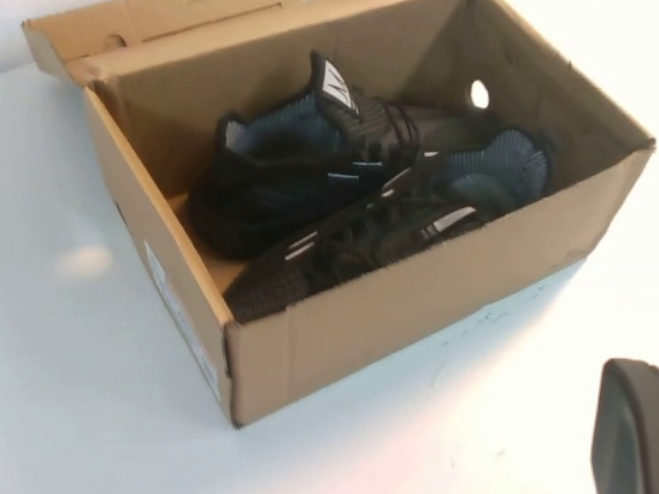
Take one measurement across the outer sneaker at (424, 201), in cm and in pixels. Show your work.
Actual span ~ 22.8 cm
Edge pixels: (232, 283), (542, 152)
Apparent span = sqrt((542 - 232)**2 + (283 - 152)**2) = 337 px
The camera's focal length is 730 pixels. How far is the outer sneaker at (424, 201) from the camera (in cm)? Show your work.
Distance from the camera = focal length * actual span / apparent span = 730 * 22.8 / 337 = 49.4 cm
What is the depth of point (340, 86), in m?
0.516
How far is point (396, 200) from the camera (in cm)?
50.8
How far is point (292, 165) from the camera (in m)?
0.510
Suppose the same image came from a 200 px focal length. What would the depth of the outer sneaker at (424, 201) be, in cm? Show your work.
Distance from the camera = focal length * actual span / apparent span = 200 * 22.8 / 337 = 13.5 cm
